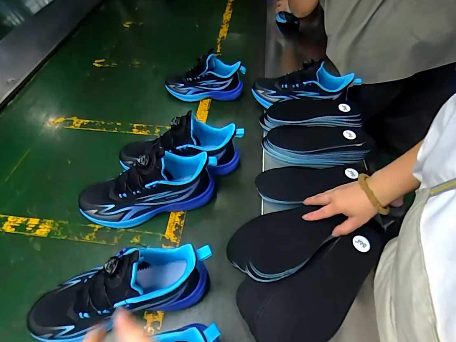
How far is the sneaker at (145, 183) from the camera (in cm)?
53.7
